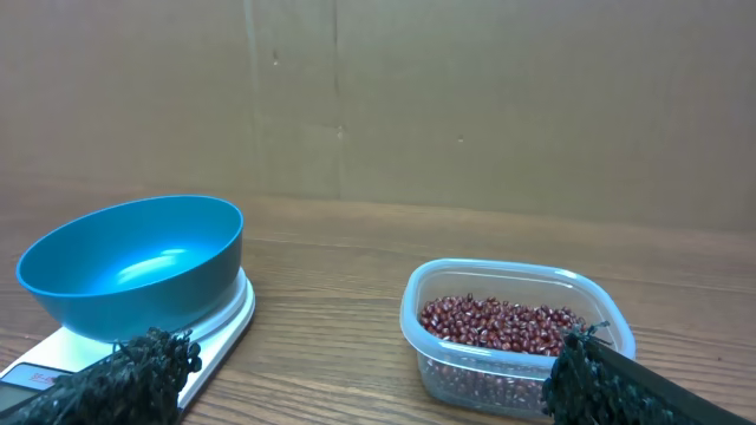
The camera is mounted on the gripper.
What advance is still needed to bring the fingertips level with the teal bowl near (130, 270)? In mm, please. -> around 246 millimetres
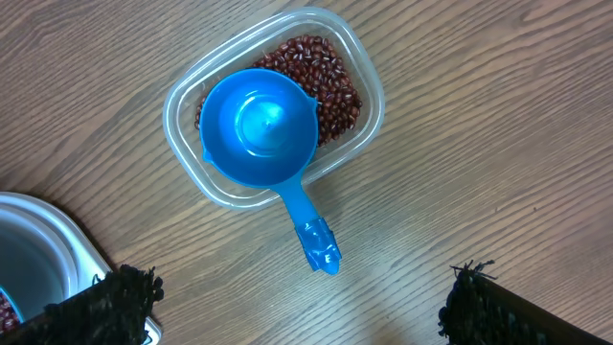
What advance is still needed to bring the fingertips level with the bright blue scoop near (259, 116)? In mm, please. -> around 191 millimetres
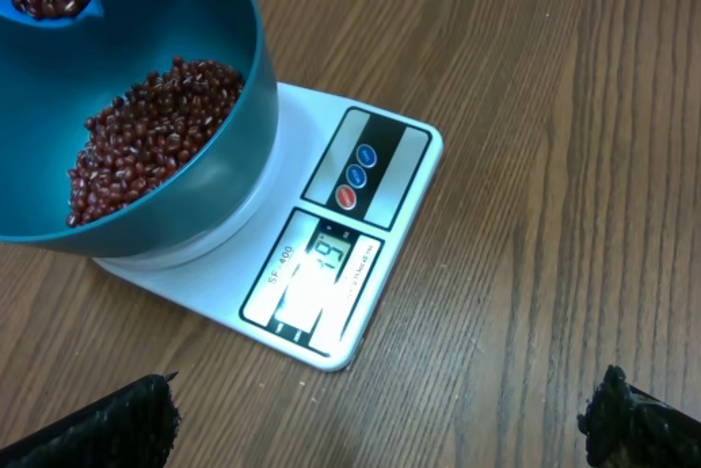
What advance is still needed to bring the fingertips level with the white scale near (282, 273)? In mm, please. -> around 135 millimetres
